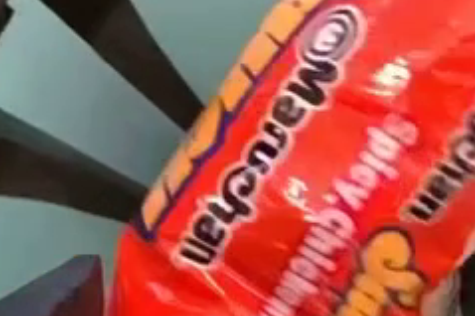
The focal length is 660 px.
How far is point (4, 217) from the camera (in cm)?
24.4
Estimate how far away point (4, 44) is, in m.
0.276
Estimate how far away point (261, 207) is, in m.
0.100
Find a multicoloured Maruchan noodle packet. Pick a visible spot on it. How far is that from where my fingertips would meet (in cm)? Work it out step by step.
Where the fingertips would meet: pixel (301, 295), depth ≈ 10.9 cm
Multicoloured Maruchan noodle packet: pixel (326, 201), depth ≈ 9.7 cm
Forward = object depth - fingertip depth = 9.7 - 10.9 = -1.2 cm
Right of the fingertips ≈ 0.3 cm
Down from the fingertips ≈ -1.6 cm
Distance = √(forward² + right² + down²) = √((-1.2)² + 0.3² + (-1.6)²) = 2.0 cm
